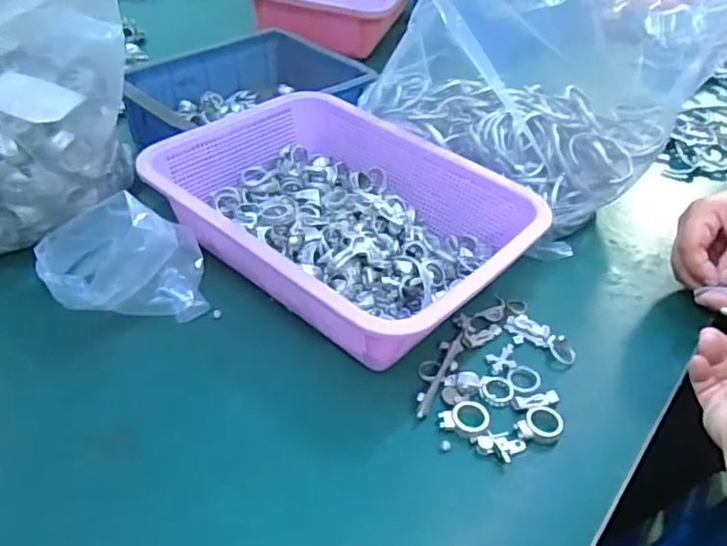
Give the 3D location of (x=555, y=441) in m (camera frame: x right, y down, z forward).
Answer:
(0.132, 0.116, 0.431)

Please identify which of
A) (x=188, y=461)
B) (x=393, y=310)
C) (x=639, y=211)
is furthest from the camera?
(x=639, y=211)

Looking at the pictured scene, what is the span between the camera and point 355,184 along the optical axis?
60.2 cm

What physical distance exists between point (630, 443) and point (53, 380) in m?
0.406

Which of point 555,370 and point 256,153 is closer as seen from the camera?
point 555,370

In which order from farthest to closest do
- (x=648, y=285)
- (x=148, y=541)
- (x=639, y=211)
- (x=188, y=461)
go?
(x=639, y=211)
(x=648, y=285)
(x=188, y=461)
(x=148, y=541)

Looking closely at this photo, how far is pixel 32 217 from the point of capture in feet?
1.594

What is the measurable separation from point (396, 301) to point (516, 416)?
0.436ft

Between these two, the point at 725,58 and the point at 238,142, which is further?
the point at 725,58

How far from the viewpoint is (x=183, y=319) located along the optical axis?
19.39 inches

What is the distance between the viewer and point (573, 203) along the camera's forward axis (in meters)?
0.624

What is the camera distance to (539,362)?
0.489m

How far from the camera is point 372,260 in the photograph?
1.683 feet

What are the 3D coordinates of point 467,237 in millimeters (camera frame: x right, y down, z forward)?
(94, -32, 566)

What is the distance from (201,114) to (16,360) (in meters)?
0.331

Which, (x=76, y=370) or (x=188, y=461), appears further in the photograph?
(x=76, y=370)

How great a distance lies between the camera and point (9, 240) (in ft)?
1.635

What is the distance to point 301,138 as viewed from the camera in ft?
2.071

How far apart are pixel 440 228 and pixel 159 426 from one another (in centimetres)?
30.1

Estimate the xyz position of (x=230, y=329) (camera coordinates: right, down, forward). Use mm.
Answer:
(-105, 44, 494)

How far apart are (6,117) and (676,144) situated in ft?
2.317

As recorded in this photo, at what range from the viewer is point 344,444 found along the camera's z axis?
42.0 centimetres

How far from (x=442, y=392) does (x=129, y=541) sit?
0.225 meters
